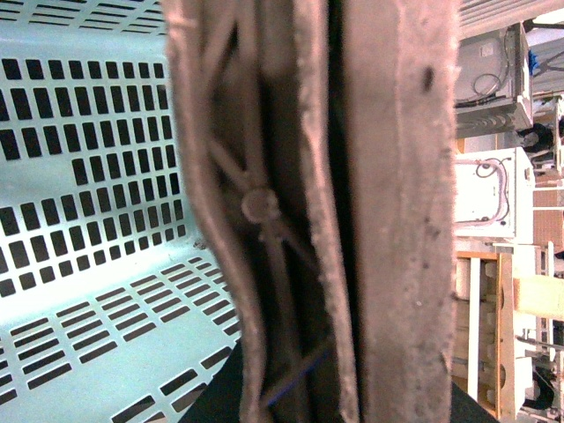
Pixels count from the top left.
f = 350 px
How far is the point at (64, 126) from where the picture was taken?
Approx. 10.5 inches
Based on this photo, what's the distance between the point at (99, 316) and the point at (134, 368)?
Approx. 2.8 inches
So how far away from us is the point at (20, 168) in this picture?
Approx. 10.0 inches
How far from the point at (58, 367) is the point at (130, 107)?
Approx. 8.0 inches
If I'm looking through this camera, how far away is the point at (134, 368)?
Approx. 9.2 inches
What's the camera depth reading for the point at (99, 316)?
Approx. 11.0 inches
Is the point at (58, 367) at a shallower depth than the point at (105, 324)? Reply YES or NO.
YES
